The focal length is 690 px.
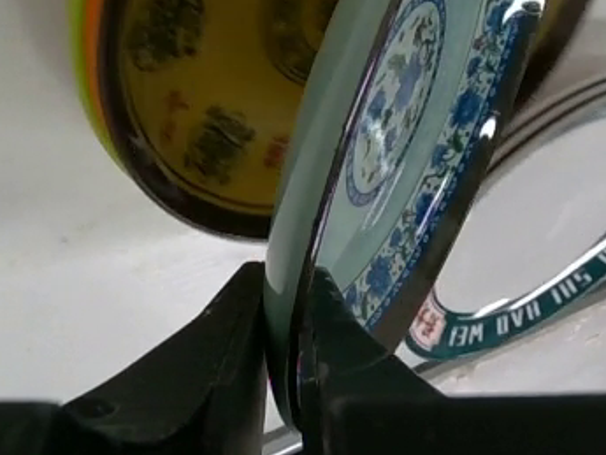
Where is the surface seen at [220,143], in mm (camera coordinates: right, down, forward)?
(-23, -24, 192)

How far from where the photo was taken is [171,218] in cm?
23.8

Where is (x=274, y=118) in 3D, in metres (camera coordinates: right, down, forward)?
(-0.008, -0.031, 0.197)

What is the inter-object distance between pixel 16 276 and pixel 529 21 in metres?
0.177

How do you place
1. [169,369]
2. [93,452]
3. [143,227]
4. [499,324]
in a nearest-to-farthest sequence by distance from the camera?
[93,452] → [169,369] → [143,227] → [499,324]

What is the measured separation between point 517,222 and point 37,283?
0.231m

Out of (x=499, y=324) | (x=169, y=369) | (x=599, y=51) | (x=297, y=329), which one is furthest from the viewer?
(x=499, y=324)

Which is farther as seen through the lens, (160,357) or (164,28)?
(164,28)

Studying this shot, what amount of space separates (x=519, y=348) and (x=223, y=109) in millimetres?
386

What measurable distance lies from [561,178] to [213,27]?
0.758 ft

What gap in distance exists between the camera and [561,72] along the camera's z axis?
0.934ft

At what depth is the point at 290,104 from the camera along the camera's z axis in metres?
0.196

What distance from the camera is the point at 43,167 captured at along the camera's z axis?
0.199 m

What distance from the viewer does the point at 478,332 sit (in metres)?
0.382

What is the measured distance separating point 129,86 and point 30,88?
38mm

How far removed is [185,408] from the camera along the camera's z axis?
0.241 ft

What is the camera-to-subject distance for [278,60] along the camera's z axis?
0.184 m

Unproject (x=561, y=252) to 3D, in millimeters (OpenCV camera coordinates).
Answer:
(143, 13, 380)

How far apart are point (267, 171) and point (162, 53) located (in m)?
0.057

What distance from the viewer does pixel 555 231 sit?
368mm

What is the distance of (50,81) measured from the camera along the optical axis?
0.180 meters

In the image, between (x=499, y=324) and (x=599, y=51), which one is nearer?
(x=599, y=51)

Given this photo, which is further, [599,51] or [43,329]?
[599,51]
